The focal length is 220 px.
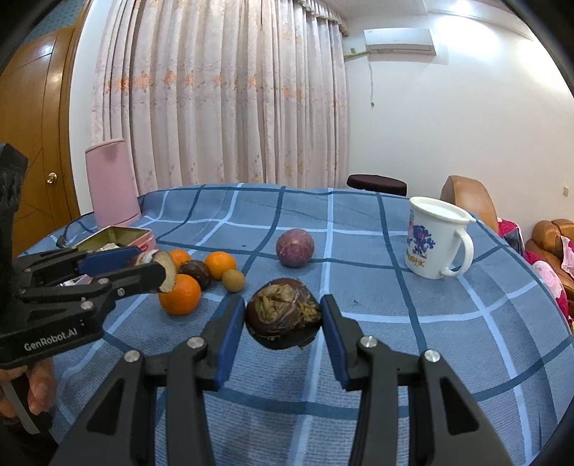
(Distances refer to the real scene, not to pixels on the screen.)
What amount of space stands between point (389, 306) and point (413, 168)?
7.977ft

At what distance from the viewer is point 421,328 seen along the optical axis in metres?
0.179

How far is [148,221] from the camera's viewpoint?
1.554 feet

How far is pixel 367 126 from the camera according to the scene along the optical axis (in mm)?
2140

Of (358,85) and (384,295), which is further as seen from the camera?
(358,85)

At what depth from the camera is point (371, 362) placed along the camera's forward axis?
65 mm

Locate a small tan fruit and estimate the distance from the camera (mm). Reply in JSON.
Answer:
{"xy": [233, 279], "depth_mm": 240}

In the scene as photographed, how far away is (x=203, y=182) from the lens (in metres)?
1.312

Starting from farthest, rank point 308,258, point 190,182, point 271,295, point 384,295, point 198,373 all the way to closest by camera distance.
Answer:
point 190,182
point 308,258
point 384,295
point 271,295
point 198,373

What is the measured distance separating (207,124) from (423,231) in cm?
135.3

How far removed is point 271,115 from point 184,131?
0.686 m

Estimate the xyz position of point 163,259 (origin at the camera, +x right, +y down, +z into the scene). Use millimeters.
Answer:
(-89, 10, 151)

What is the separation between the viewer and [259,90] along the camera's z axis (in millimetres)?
1283

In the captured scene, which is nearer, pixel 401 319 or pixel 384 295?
pixel 401 319

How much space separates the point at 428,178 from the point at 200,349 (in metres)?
2.610

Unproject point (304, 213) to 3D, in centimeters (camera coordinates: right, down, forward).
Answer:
(4.7, -6.4, 43.1)

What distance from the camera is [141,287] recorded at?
119 millimetres

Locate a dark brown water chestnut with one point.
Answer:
(283, 314)

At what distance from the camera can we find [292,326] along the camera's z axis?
0.343 ft
